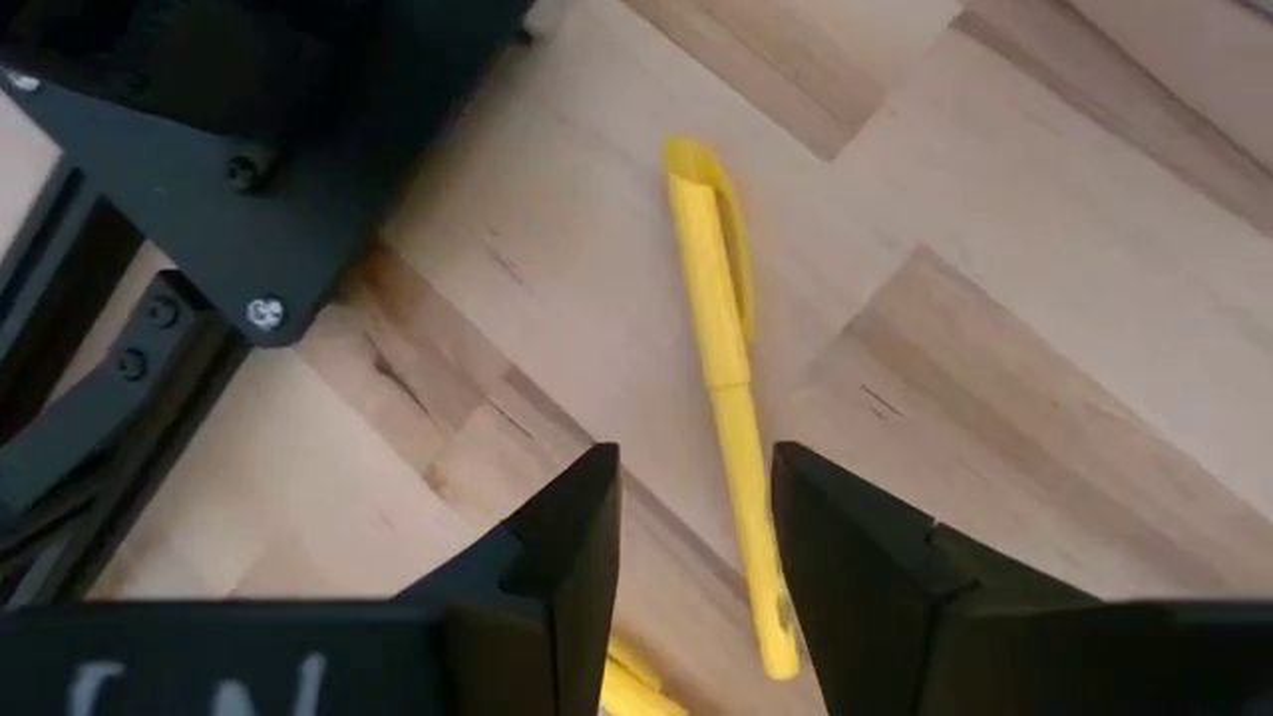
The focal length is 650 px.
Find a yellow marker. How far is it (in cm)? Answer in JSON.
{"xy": [725, 368], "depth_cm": 16.0}
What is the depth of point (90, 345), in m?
0.213
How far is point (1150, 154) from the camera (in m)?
0.142
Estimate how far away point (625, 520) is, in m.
0.177
